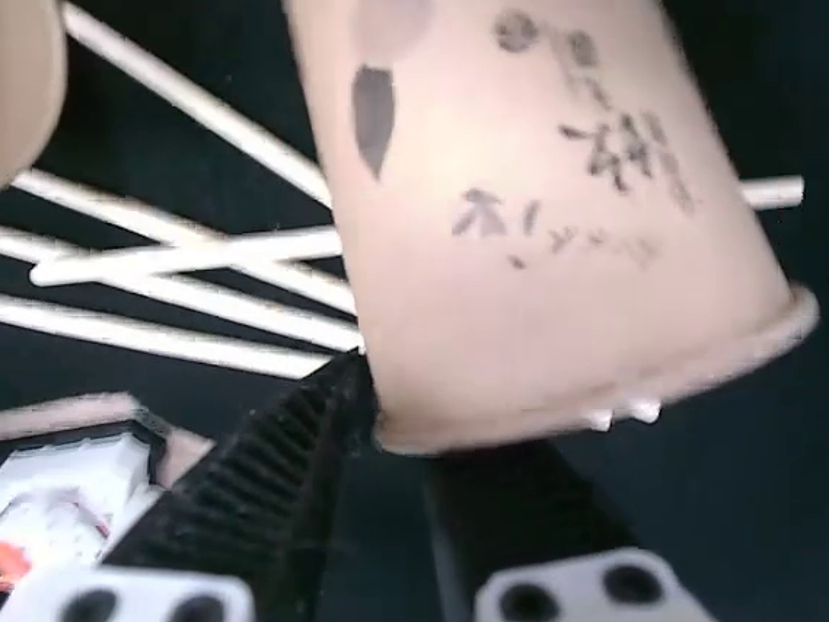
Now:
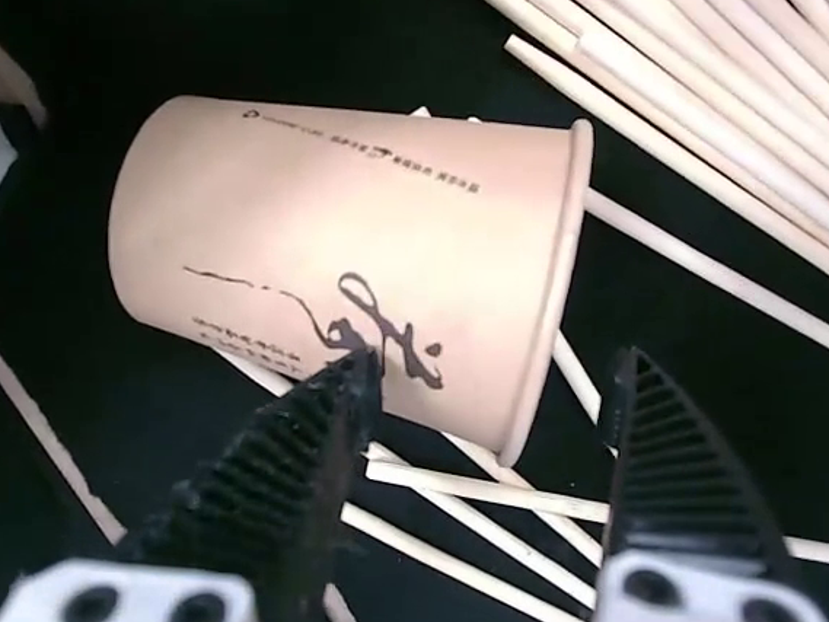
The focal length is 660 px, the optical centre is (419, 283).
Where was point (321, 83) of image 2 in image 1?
out of view
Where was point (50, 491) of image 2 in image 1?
out of view
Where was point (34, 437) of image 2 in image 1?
out of view
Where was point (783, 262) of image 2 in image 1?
out of view
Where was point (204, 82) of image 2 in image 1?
out of view
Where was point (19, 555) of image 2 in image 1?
out of view
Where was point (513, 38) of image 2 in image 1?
out of view
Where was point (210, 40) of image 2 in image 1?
out of view
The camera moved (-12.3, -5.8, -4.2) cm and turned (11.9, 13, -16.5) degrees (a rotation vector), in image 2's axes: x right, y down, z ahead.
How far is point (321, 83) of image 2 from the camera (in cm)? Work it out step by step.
Match in image 1: out of view, so can't triangulate
Depth by eye ≈ 16.8 cm
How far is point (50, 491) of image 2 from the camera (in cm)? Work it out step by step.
Match in image 1: out of view, so can't triangulate
Depth by eye ≈ 20.1 cm
